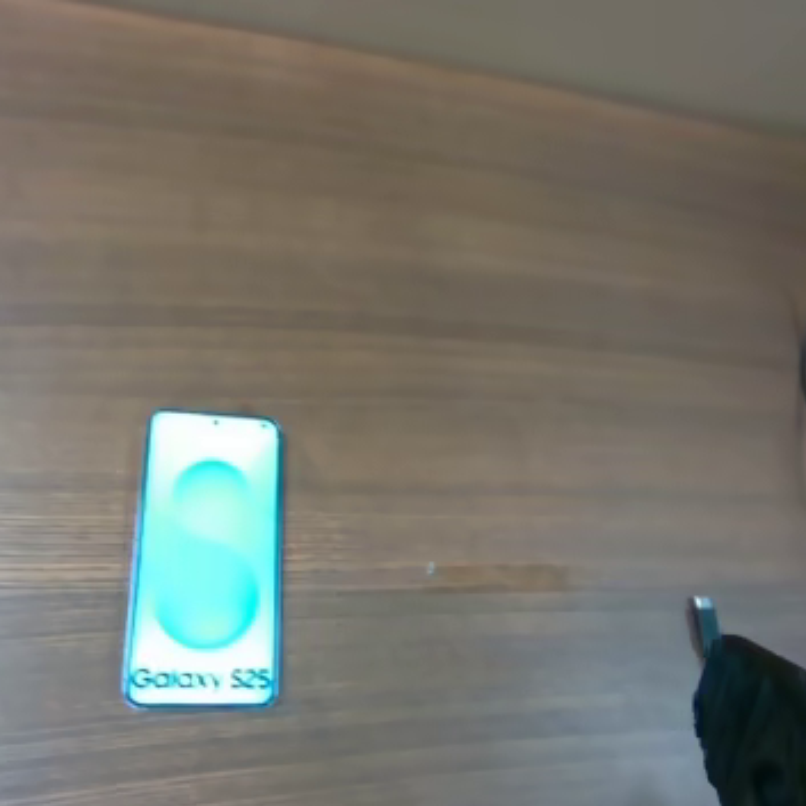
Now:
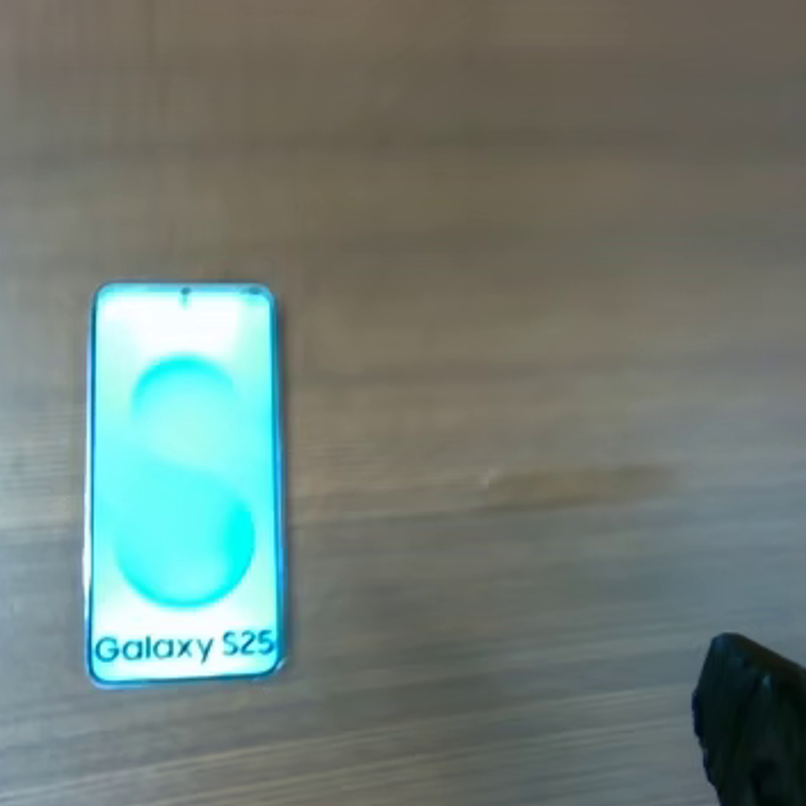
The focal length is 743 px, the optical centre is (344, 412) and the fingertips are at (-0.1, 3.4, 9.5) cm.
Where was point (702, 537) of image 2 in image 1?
[590, 621]
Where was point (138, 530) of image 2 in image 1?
[172, 587]
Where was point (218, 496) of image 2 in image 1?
[233, 566]
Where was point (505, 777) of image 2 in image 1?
[445, 804]
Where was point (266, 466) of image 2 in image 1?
[269, 547]
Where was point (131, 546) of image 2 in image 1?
[166, 599]
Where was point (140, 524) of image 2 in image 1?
[174, 582]
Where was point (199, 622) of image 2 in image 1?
[214, 660]
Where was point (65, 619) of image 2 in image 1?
[108, 654]
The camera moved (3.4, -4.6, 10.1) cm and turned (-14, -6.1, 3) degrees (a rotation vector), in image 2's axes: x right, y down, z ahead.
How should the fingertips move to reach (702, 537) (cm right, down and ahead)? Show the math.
Same point in image 1: (590, 621)
Lens distortion: small
Without the rotation = (590, 621) rotated by (14, 6.1, -3) degrees = (677, 424)
Disparity in y = 424 − 537 = -113 px
Pixels from centre = 424 − 412 = 12 px
Depth = (focal length × move down − pixels from centre × move ahead) / disparity = (743 × (-4.6) − 12 × 10.1) / (-113) = (-3417.8 − 121.2) / (-113) = -3539 / (-113) = 31.3 cm
Right of the camera = (x − centre x) × depth / focal length = (702 − 344) × 31.3 / 743 = 15.1 cm
Down from the camera = (y − centre y) × depth / focal length = (537 − 412) × 31.3 / 743 = 5.3 cm
From the fingertips = (right, down, depth) − fingertips = (15.1, 5.3, 31.3) − (-0.1, 3.4, 9.5) = (15.2, 1.9, 21.8) cm
If I closed now, would that point be between the fingertips? no
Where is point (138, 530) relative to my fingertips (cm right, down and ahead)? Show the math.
Same point in image 1: (172, 587)
Lens distortion: small
Without the rotation = (172, 587) rotated by (14, 6.1, -3) degrees = (262, 407)
Disparity in x = 262 − 138 = 124 px
Pixels from centre = 262 − 344 = -82 px
Depth = (focal length × move right − pixels from centre × move ahead) / disparity = (743 × 3.4 − (-82) × 10.1) / 124 = (2526.2 − (-828.2)) / 124 = 3354.4 / 124 = 27.1 cm
Right of the camera = (x − centre x) × depth / focal length = (138 − 344) × 27.1 / 743 = -7.5 cm
Down from the camera = (y − centre y) × depth / focal length = (530 − 412) × 27.1 / 743 = 4.3 cm
From the fingertips = (right, down, depth) − fingertips = (-7.5, 4.3, 27.1) − (-0.1, 3.4, 9.5) = (-7.4, 0.9, 17.6) cm
If I closed now, would that point be between the fingertips? no
